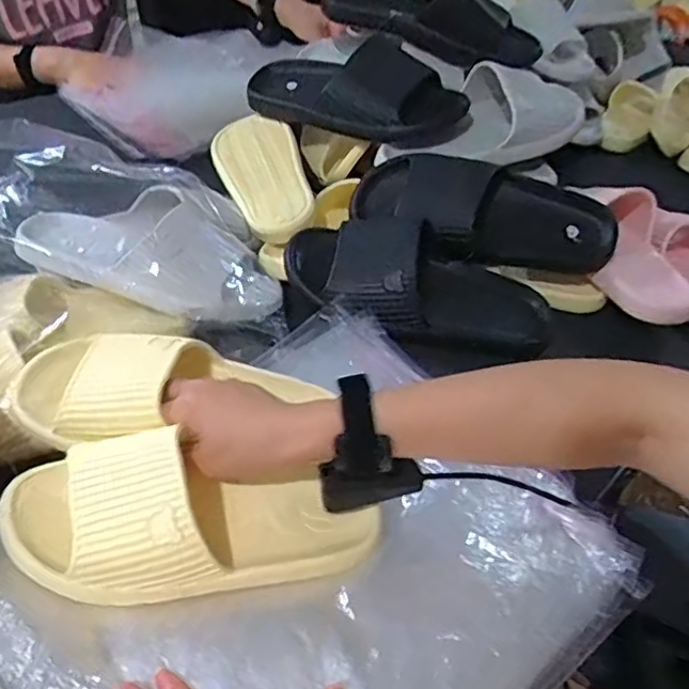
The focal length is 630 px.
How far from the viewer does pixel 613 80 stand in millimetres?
1172

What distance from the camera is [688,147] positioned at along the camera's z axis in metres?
1.089

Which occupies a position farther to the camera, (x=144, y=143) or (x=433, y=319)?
(x=144, y=143)

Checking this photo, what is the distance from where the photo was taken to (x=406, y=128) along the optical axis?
0.774 m

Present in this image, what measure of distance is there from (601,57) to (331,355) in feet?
3.103

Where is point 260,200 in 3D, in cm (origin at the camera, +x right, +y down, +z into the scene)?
(-10.0, -16.6, 75.2)

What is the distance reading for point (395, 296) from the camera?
2.062ft

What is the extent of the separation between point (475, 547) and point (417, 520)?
0.044 metres

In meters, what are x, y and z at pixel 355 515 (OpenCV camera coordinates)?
(0.007, 0.123, 0.443)

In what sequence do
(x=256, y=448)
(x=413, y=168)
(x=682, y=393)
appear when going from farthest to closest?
(x=413, y=168), (x=256, y=448), (x=682, y=393)

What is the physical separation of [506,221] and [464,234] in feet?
0.168

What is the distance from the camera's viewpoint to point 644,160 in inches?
42.88

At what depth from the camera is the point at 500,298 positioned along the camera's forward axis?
2.233 ft

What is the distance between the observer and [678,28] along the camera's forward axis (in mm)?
1660

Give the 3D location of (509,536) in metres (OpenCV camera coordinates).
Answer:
(0.118, 0.140, 0.457)

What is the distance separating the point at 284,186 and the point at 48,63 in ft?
1.867

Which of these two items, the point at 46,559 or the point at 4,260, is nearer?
the point at 46,559

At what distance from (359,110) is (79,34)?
2.270 feet

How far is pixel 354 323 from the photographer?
59.5cm

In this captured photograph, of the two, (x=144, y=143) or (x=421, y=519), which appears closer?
(x=421, y=519)

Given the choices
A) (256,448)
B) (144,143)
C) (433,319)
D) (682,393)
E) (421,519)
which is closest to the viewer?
(682,393)

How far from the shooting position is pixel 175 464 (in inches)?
14.93

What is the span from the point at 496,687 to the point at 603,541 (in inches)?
5.42
